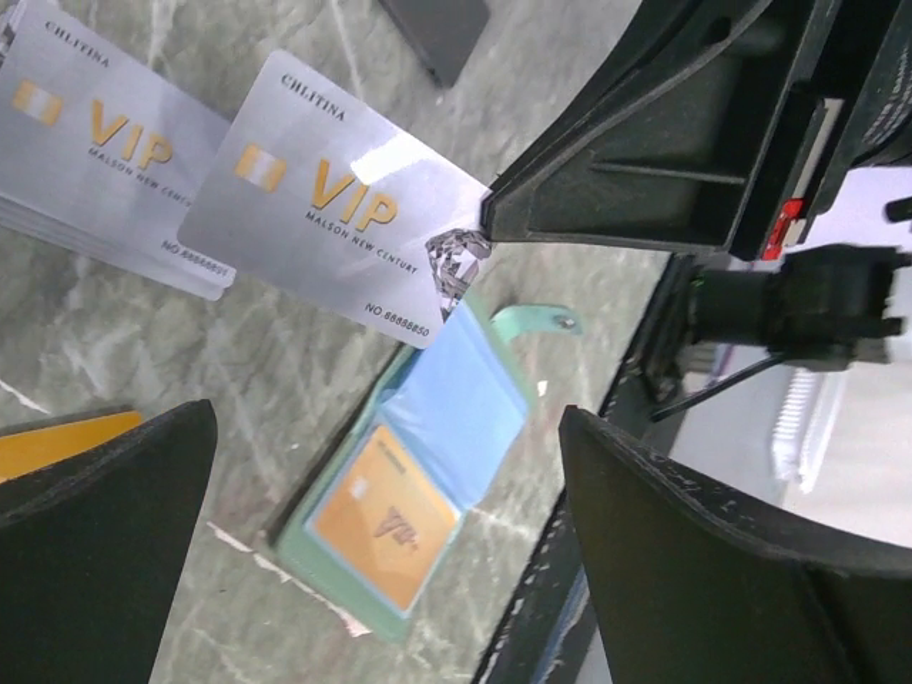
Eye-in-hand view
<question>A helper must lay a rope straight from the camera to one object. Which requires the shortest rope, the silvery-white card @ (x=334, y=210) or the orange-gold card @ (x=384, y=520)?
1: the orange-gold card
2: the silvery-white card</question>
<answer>2</answer>
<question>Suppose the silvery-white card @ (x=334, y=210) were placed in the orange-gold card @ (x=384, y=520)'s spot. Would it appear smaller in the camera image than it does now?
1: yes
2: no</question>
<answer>1</answer>
